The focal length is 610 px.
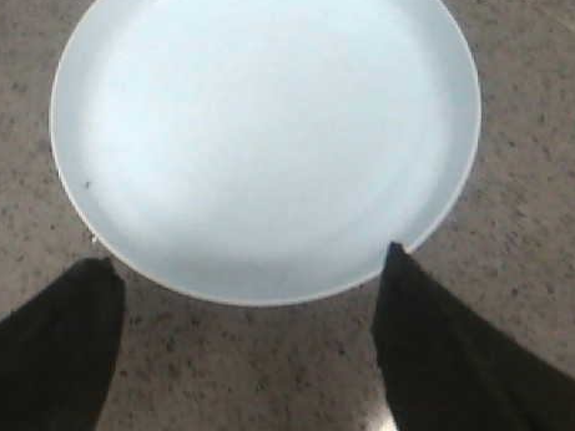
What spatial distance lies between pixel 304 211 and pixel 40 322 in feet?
0.594

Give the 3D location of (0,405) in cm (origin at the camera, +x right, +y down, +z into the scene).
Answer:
(-3.5, 2.3, 7.5)

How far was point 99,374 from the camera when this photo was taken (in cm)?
10.9

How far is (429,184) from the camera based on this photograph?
26.1 centimetres

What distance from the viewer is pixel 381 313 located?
4.83 inches

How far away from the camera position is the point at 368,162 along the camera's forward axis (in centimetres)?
26.8

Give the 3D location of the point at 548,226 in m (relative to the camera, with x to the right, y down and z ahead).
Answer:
(0.109, 0.004, 0.266)

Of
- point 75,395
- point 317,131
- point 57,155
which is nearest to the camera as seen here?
point 75,395

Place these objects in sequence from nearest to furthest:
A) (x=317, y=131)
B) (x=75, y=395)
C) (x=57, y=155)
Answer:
(x=75, y=395) < (x=57, y=155) < (x=317, y=131)

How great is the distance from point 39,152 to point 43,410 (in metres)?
0.210

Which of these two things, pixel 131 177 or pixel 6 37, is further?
pixel 6 37

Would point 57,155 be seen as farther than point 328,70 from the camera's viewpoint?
No

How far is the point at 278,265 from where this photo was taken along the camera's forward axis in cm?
25.4

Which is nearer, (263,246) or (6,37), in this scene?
(263,246)

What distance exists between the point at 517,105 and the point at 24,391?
0.832ft

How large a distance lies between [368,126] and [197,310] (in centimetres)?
10.9

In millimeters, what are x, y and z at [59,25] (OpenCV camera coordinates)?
(-113, -94, 291)

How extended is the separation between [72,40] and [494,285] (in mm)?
209

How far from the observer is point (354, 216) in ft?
0.862

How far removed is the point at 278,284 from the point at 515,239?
0.102 metres

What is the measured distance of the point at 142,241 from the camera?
25.2 centimetres

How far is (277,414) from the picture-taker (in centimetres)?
24.5

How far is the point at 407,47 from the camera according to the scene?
28.1 cm
